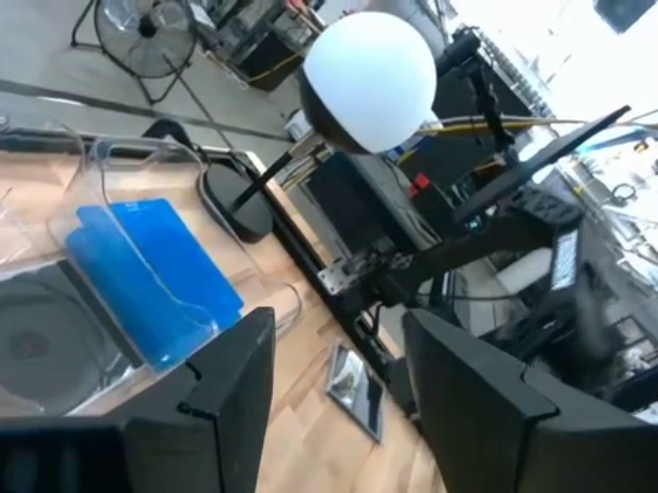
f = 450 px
1. Is the point at (468,382) nearer to the camera than the point at (559,341), or the other way round?
The point at (468,382)
2. Distance of the point at (558,312) from the lens? No need to be exact.
43 centimeters
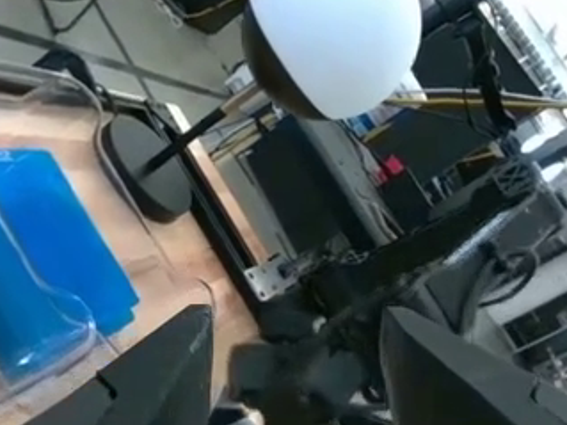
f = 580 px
3. Is the point at (164,278) nearer to the camera than the point at (322,189), or the other way round?
The point at (164,278)
4. Distance of the point at (205,91) from the lens? No need to be exact.
350 centimeters
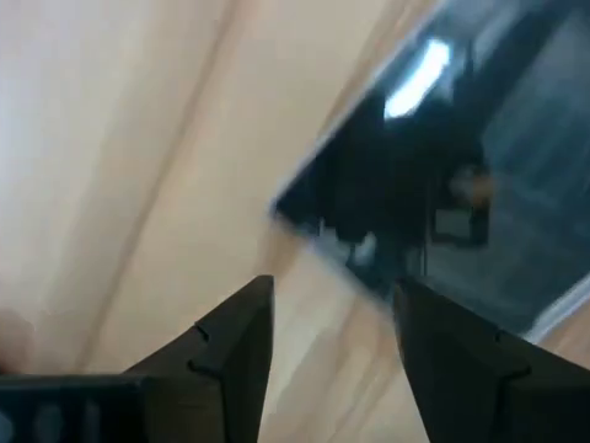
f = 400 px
5. Is the point at (530,208) nearer to the camera than the point at (106,351), or the other way round?
The point at (530,208)
6. Distance of the point at (162,222) from the lens? No need to be exact.
20 centimeters
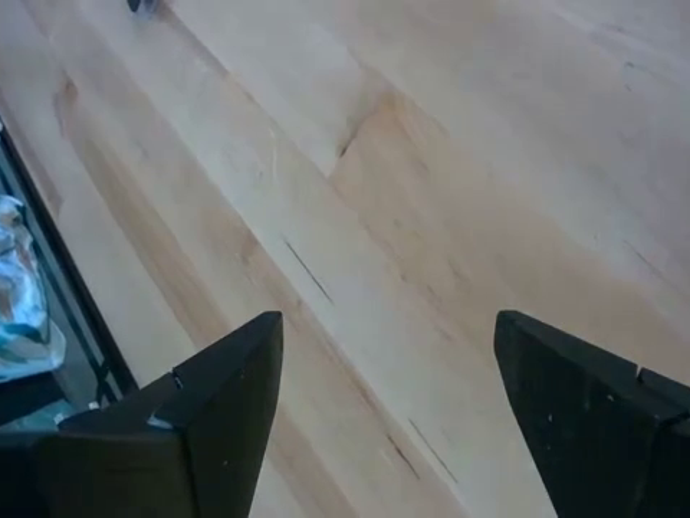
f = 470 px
7. Is the point at (410,143) nearer to the camera than the point at (128,335), or the other way round?
The point at (410,143)
8. Distance of the point at (480,394) from the lens? No need to be exact.
15 centimeters
